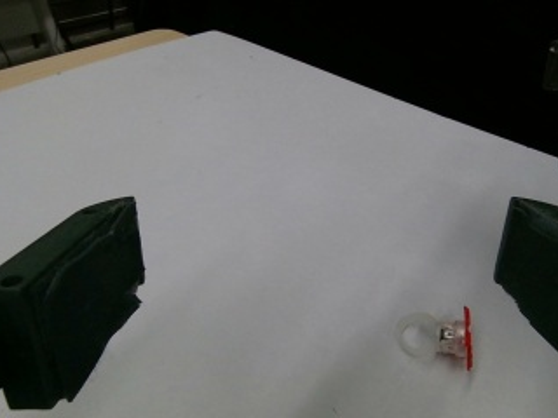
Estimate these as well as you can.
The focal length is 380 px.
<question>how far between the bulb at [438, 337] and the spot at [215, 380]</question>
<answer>0.106 metres</answer>
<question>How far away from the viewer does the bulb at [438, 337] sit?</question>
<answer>0.179 metres</answer>
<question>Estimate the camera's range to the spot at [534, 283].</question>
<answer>0.082 metres</answer>
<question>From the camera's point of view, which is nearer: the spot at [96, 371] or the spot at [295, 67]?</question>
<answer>the spot at [96, 371]</answer>
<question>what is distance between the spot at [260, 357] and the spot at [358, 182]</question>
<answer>0.146 metres</answer>
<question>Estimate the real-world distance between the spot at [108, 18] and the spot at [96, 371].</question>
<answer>2.305 metres</answer>
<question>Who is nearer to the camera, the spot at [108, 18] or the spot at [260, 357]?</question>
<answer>the spot at [260, 357]</answer>
